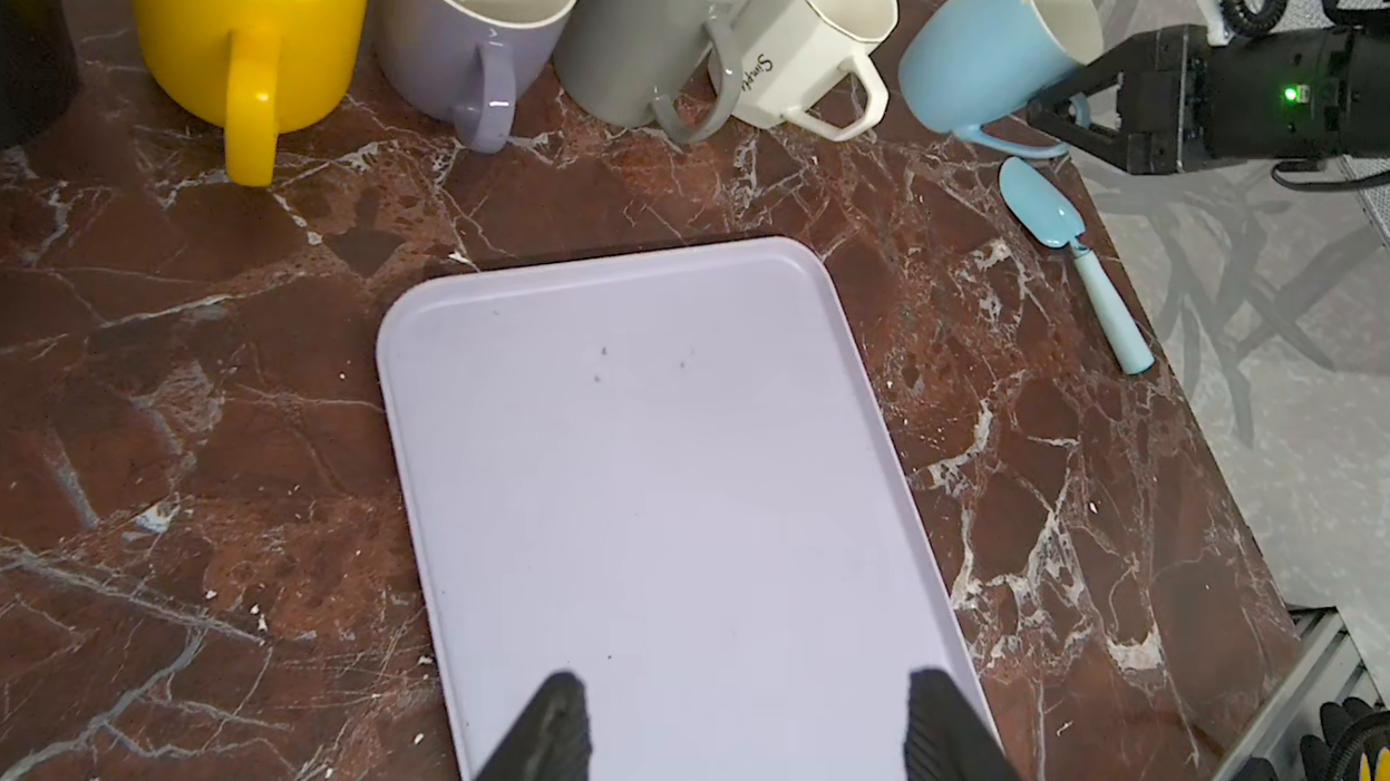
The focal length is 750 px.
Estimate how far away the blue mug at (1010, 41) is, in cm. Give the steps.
Real size ≈ 9.2 cm
Edges: (934, 13), (1076, 66)
Apparent size = sqrt((1076 - 934)^2 + (66 - 13)^2) = 152 px
Depth = focal length * real size / apparent size = 750 * 9.2 / 152 = 45.4 cm
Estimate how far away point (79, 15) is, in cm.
32.3
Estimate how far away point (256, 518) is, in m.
0.292
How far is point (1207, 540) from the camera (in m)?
0.623
